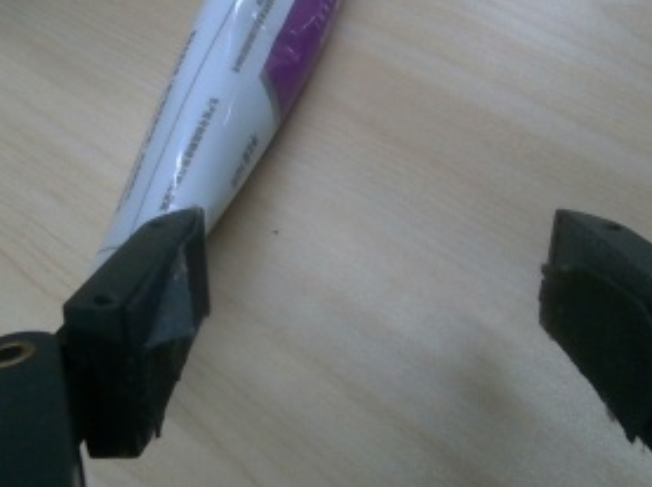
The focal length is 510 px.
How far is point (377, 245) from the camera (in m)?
0.142
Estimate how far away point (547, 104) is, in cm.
16.6
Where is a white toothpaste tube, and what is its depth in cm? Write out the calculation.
Pixel: (262, 27)
Endpoints: (174, 71), (282, 117)
Apparent size = √((282 − 174)² + (117 − 71)²) = 117 px
Real size ≈ 3.1 cm
Distance from the camera = focal length × real size ÷ apparent size = 510 × 3.1 ÷ 117 = 13.5 cm
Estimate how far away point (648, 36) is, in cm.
18.1
